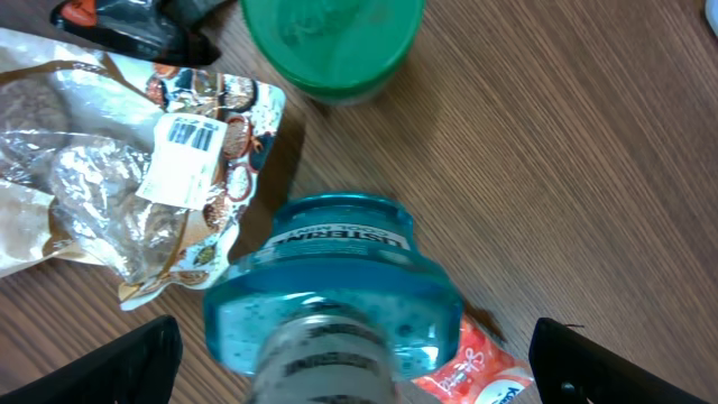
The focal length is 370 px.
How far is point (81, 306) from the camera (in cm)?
24.1
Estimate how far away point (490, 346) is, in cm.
21.8
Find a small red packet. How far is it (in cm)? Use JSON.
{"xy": [485, 376], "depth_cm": 21.2}
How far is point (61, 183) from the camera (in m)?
0.197
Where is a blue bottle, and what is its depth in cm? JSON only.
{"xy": [340, 264], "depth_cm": 10.0}
